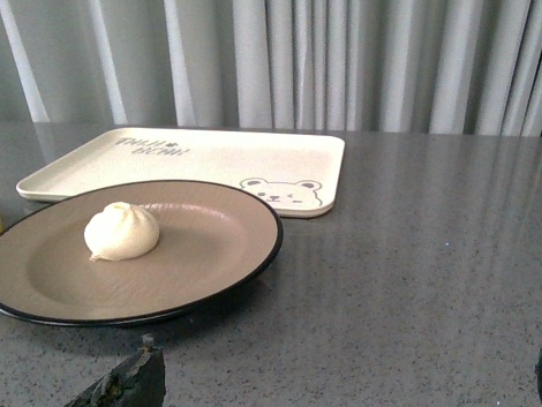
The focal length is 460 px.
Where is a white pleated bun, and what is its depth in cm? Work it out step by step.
Position in the image: (121, 230)
Endpoints: (84, 231), (159, 231)
Span in the image = 159 - 84 = 75 px
Physical span: about 5.8 cm
Distance from the camera = focal length * physical span / span in the image = 460 * 5.8 / 75 = 35.6 cm
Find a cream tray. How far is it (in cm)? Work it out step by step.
Position in the image: (200, 159)
Endpoints: (51, 162), (338, 178)
Span in the image = sqrt((338 - 51)^2 + (178 - 162)^2) = 287 px
Physical span: about 37.9 cm
Distance from the camera = focal length * physical span / span in the image = 460 * 37.9 / 287 = 60.7 cm
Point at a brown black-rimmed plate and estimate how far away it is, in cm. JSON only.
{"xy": [200, 263], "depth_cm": 37.4}
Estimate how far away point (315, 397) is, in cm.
27.9
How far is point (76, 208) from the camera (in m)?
0.41
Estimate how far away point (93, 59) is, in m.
0.80
